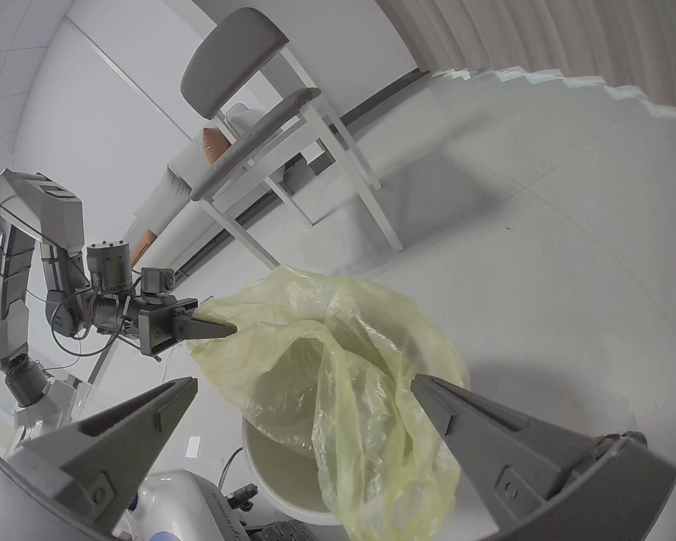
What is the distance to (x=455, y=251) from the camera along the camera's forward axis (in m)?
0.51

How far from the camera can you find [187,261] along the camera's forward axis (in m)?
1.59

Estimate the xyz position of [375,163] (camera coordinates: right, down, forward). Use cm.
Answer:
(18.5, -50.3, 104.2)

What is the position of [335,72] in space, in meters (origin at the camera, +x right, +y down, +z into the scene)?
(0.034, -1.640, 1.566)

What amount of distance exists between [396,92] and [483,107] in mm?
1244

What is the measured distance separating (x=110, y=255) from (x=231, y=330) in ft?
0.58

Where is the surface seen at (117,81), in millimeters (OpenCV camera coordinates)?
(-1944, -1766, 1123)

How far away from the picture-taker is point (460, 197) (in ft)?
1.97

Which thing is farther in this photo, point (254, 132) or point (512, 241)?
point (512, 241)

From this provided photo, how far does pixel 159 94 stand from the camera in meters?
1.34

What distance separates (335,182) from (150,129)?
1914 mm

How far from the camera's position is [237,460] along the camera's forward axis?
1.455 feet

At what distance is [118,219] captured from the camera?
188.4cm

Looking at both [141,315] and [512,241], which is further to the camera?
[512,241]

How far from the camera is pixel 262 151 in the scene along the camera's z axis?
419mm

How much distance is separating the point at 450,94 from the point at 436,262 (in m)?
1.22

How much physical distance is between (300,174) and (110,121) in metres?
2.03

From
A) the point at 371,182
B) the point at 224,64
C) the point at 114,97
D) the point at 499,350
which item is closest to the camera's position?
the point at 499,350

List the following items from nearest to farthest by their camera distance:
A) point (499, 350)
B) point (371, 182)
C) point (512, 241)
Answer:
point (499, 350), point (512, 241), point (371, 182)

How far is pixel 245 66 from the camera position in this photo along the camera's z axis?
20.93 inches

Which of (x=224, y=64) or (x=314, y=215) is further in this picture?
(x=314, y=215)

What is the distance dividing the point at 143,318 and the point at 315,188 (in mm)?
1202

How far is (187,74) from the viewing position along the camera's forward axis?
51.7 centimetres
